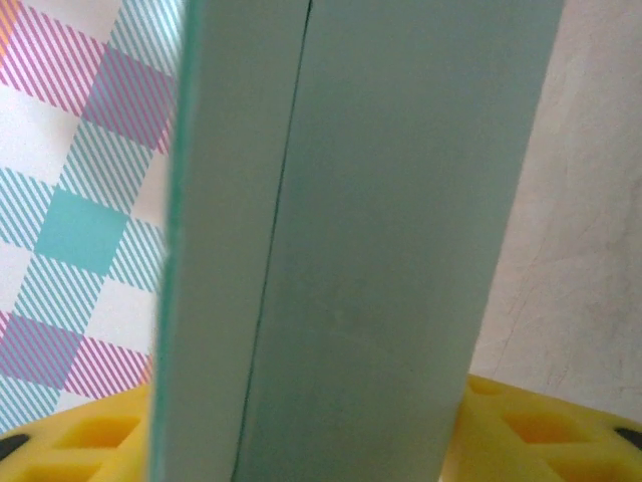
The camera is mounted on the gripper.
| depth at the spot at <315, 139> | 6.0 cm |
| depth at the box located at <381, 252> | 6.5 cm |
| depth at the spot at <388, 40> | 5.9 cm |
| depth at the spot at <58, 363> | 52.5 cm |
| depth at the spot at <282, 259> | 6.3 cm |
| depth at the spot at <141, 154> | 47.7 cm |
